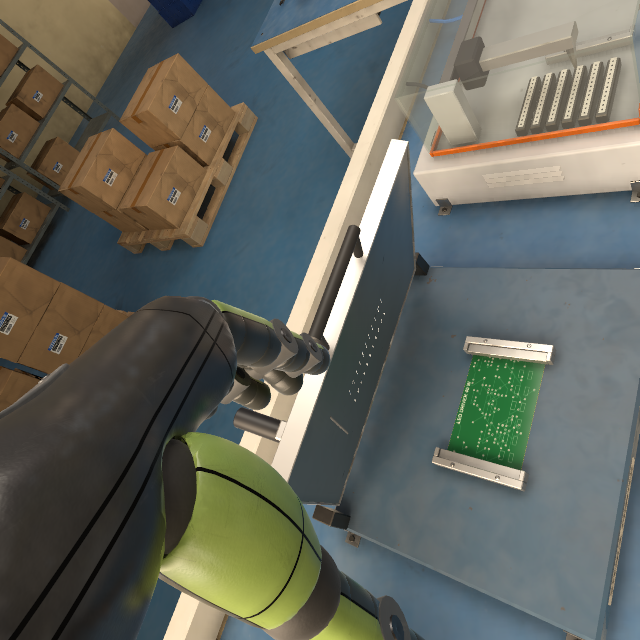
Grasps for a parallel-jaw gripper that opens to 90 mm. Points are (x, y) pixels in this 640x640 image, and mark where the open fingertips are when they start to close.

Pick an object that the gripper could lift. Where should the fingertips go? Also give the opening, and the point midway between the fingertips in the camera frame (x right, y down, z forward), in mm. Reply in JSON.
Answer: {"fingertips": [[504, 366], [512, 336]], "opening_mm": 44, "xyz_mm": [262, 44, 683]}

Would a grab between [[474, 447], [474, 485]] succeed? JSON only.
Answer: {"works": true}

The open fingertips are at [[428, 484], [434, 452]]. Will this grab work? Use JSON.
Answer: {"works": false, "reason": "finger_hits_object"}

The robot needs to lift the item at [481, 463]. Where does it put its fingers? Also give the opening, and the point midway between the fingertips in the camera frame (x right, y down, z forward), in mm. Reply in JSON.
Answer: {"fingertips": [[475, 485], [484, 450]], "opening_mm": 47, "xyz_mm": [207, 192, 638]}

